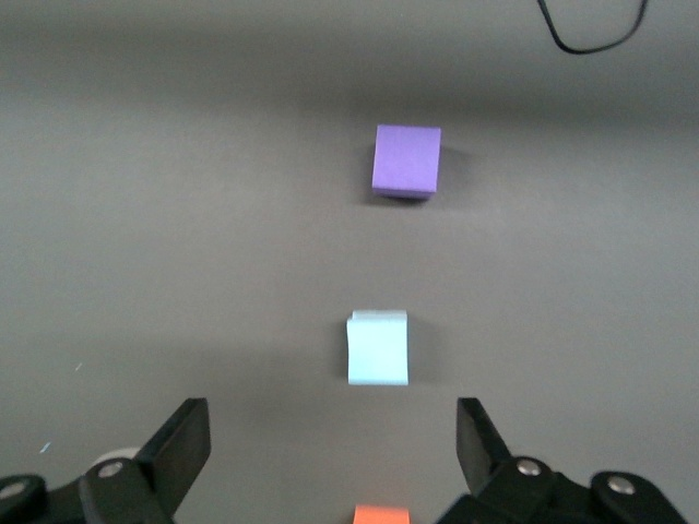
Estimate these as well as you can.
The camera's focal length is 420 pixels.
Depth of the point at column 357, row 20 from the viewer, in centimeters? 46.2 centimetres.
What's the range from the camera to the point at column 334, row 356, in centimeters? 47.9 centimetres.
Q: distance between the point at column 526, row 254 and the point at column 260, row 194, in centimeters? 30.1 centimetres.
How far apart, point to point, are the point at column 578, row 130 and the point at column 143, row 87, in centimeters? 48.9 centimetres.
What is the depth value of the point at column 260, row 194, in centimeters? 48.1 centimetres.
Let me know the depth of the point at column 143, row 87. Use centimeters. 49.0 centimetres.
